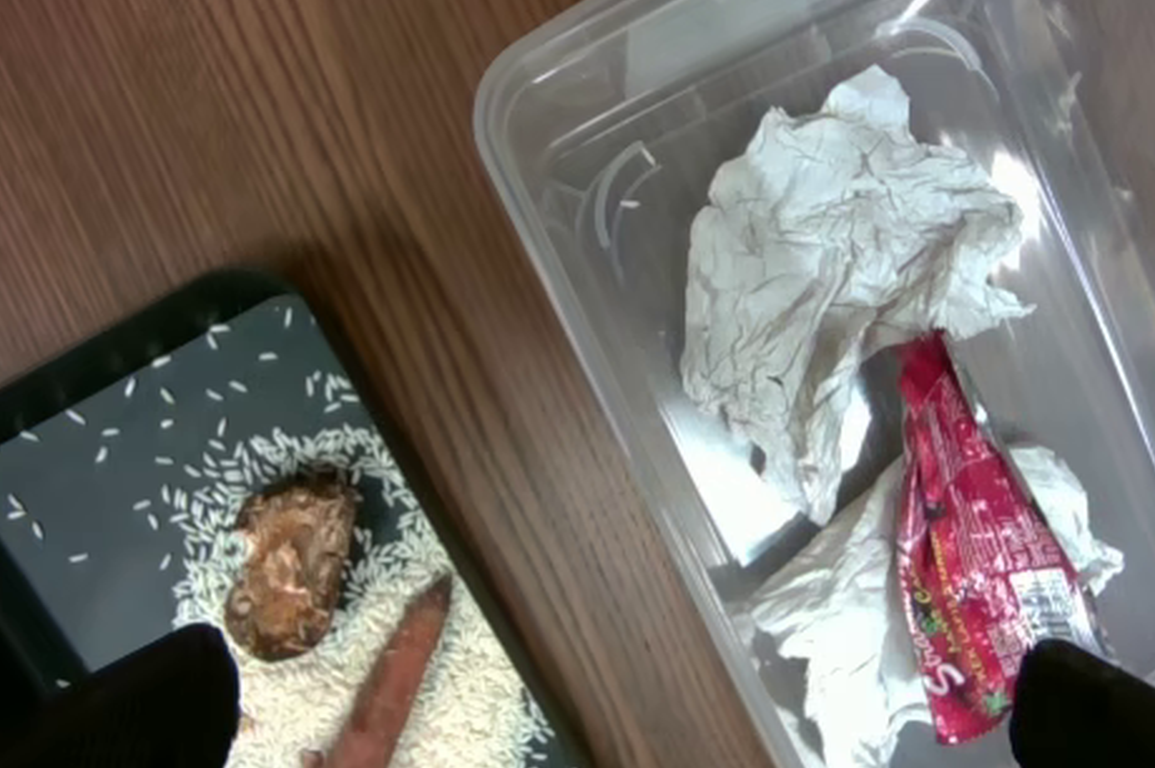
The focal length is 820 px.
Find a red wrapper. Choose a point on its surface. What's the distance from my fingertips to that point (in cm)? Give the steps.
Where the fingertips would meet: pixel (619, 672), depth ~ 9.5 cm
Red wrapper: pixel (990, 591), depth ~ 27.3 cm
Forward = object depth - fingertip depth = 27.3 - 9.5 = 17.8 cm
Right of the fingertips ~ 12.3 cm
Down from the fingertips ~ 3.6 cm
Total distance = sqrt(forward**2 + right**2 + down**2) = sqrt(17.8**2 + 12.3**2 + 3.6**2) = 21.9 cm
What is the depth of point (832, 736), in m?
0.297
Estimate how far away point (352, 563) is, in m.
0.302
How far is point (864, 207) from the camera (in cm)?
28.1
